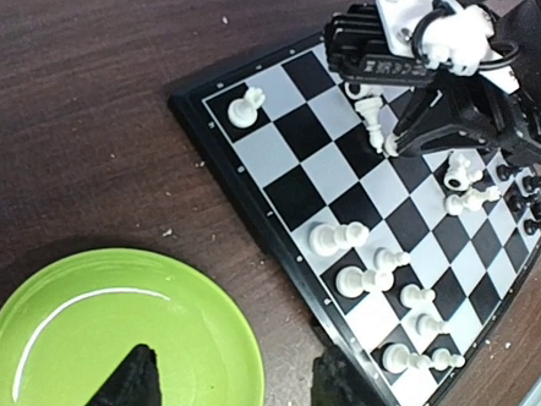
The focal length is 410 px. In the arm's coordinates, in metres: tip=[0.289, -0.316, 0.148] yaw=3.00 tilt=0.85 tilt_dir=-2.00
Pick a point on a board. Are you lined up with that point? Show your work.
Board: at (320, 176)
Spot straight below the gripper: (163, 332)
Error right in the picture ≈ 0.093 m
Error up in the picture ≈ 0.095 m
Picture right, in the arm's axes = (cos(yaw), sin(yaw)) = (cos(3.00), sin(3.00)) = (-0.990, 0.141)
Picture up, in the arm's axes = (-sin(yaw), cos(yaw)) = (-0.141, -0.990)
Move = error right × picture right + error up × picture up = 0.093 × (-0.990, 0.141) + 0.095 × (-0.141, -0.990) = (-0.105, -0.081) m
New position = tip + move = (0.289, -0.316) + (-0.105, -0.081) = (0.184, -0.397) m
Distance to move = √((-0.105)² + (-0.081)²) = 0.133 m
Lined up (within 0.02 m)? 0.133 ≥ 0.02, so no
